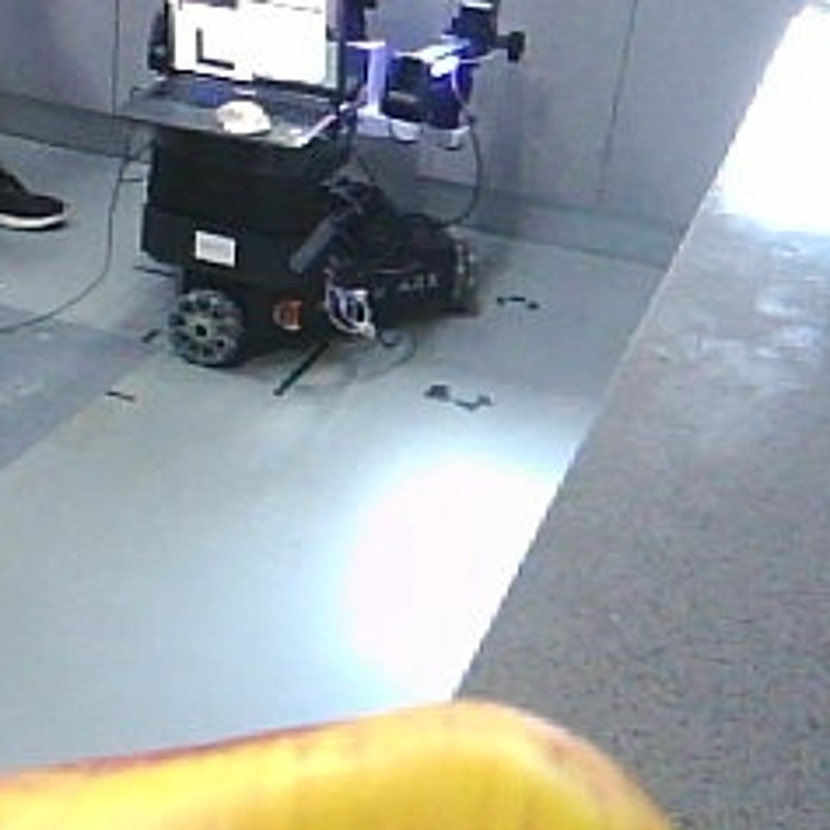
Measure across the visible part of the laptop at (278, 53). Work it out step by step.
True size ≈ 36.3 cm
Edge pixels: (163, 35), (347, 64)
Size in the image = sqrt((347 - 163)^2 + (64 - 35)^2) = 186 px
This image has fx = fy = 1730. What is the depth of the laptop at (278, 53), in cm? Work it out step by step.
Distance from the camera = focal length * true size / size in the image = 1730 * 36.3 / 186 = 337.6 cm
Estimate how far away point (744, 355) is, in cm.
136.5
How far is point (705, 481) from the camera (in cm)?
117.0
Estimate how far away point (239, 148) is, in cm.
313.3
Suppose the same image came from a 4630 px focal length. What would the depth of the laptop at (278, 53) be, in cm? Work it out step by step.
Distance from the camera = focal length * true size / size in the image = 4630 * 36.3 / 186 = 903.6 cm
